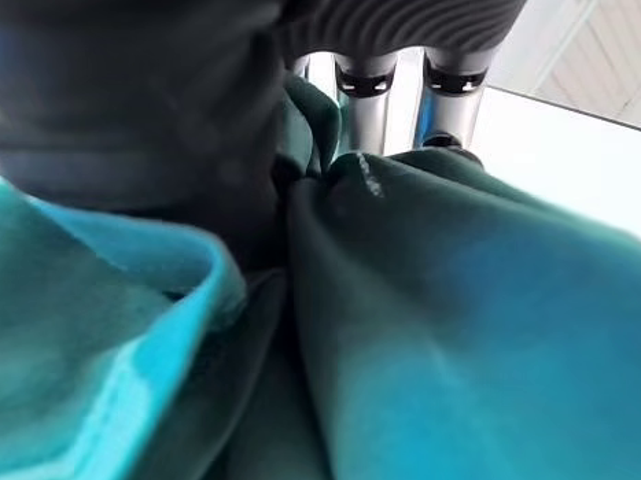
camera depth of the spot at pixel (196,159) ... 6.6 cm
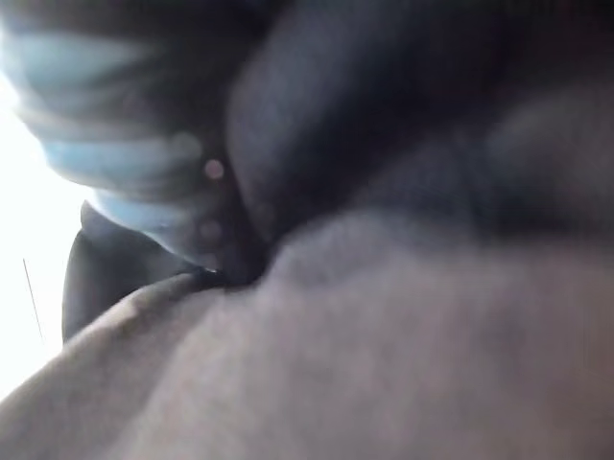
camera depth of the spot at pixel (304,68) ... 6.6 cm
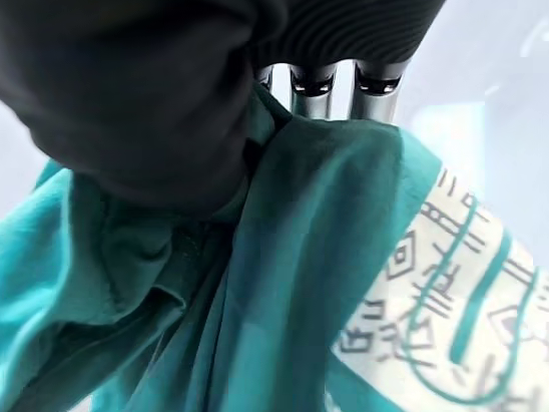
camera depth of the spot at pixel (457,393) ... 6.2 cm
